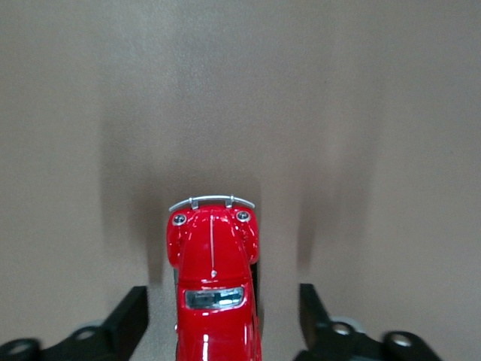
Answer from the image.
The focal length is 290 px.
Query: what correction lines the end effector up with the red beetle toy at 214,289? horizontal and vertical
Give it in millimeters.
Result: That's 2 mm to the left and 20 mm up.
